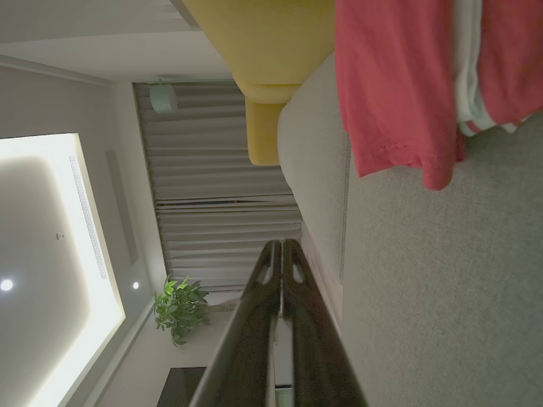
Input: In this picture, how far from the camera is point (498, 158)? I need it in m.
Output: roughly 0.13 metres
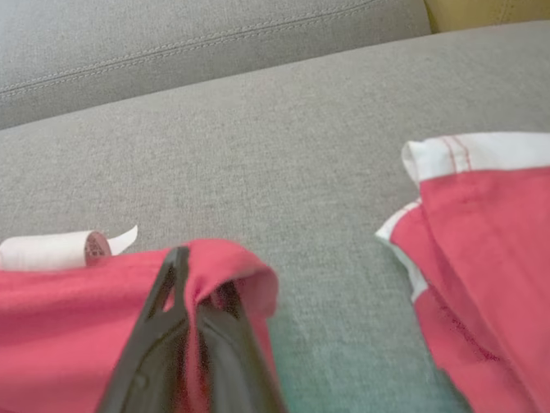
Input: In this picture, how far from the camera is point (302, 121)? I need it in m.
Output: roughly 0.23 metres
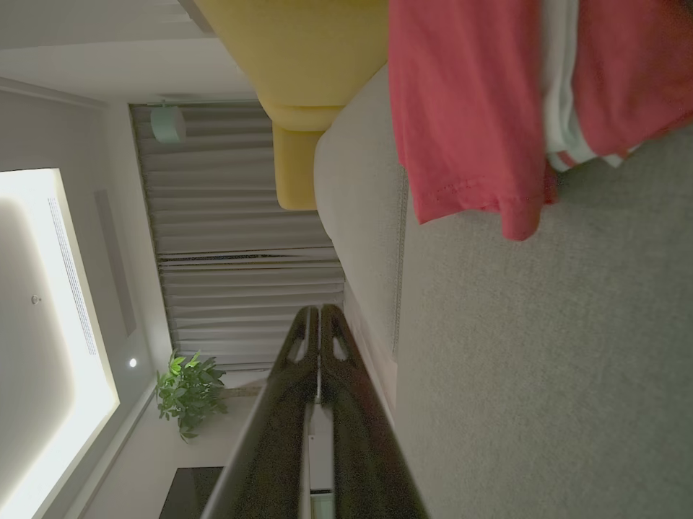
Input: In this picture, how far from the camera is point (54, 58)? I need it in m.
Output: roughly 1.66 metres
